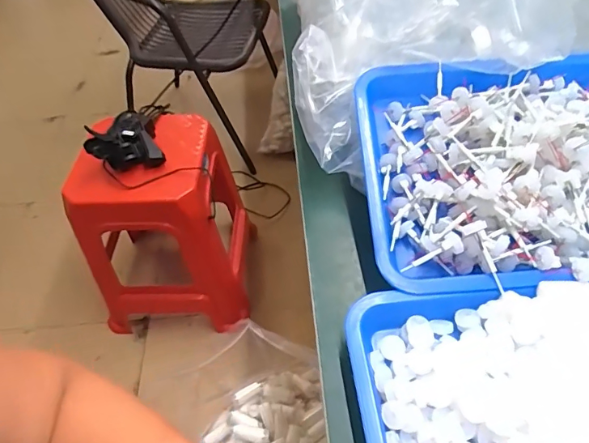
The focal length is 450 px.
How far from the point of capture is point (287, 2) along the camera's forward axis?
0.880 metres

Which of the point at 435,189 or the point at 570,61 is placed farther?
the point at 570,61

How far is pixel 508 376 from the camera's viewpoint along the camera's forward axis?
1.171 feet

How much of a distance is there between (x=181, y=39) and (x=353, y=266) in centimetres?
108.9

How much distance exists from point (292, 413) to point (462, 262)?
0.392m

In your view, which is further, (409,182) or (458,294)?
(409,182)

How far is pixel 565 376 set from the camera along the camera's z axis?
350mm

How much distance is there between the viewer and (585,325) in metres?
0.372

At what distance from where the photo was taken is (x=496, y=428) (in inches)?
12.68

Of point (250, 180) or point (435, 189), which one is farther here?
point (250, 180)

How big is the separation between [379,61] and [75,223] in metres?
0.762

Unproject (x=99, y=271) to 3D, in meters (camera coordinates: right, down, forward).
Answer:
(-0.482, 0.124, 1.096)

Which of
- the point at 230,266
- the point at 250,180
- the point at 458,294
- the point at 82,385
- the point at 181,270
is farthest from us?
the point at 250,180

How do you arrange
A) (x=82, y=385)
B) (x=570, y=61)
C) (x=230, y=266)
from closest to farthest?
1. (x=82, y=385)
2. (x=570, y=61)
3. (x=230, y=266)

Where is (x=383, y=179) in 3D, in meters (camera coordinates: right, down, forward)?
(0.092, -0.044, 0.474)

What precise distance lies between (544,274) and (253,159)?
1425 mm

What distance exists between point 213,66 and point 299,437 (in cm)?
113.9

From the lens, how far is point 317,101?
20.59 inches

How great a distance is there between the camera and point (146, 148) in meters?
0.984

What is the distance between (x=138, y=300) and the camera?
1143 millimetres

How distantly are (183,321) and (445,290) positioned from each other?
0.975 meters

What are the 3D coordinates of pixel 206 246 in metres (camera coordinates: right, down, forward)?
(-0.202, 0.058, 1.029)

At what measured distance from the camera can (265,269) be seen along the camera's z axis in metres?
1.351
